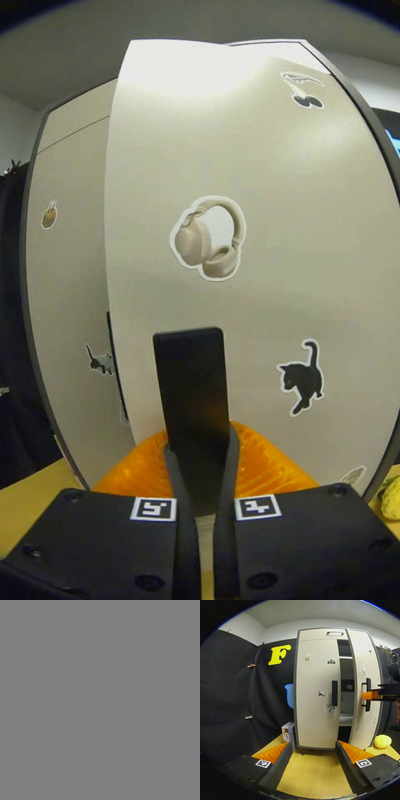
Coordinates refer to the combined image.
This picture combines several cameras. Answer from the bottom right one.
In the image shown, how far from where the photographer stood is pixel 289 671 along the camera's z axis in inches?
37.14

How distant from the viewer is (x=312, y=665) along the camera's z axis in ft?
1.548

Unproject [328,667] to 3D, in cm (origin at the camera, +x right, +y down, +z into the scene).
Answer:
(15.3, -21.0, 44.5)

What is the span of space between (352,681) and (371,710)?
1.376 ft

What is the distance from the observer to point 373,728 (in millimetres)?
361

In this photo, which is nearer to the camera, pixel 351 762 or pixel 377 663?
pixel 351 762

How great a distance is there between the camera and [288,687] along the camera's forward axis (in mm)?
963

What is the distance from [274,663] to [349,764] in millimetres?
1140

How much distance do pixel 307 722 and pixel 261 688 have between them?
2.588ft

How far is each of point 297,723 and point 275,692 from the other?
0.597 metres

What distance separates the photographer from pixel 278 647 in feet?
3.108

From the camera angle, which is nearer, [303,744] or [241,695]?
[303,744]

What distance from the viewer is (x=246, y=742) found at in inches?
34.46

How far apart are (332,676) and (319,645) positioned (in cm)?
25.0

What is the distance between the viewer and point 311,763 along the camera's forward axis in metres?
0.484

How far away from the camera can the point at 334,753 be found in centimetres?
55.8

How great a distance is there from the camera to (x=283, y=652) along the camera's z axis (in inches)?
36.96

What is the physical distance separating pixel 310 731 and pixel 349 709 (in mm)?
427

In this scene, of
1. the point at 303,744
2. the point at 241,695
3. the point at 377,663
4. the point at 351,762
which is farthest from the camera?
the point at 241,695

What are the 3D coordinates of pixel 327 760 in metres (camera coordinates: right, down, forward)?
(0.181, 0.510, 0.486)

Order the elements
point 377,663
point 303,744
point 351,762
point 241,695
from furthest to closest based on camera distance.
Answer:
point 241,695
point 303,744
point 377,663
point 351,762

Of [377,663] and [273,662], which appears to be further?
[273,662]

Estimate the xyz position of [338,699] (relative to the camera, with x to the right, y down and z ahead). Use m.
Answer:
(0.196, -0.006, 0.424)
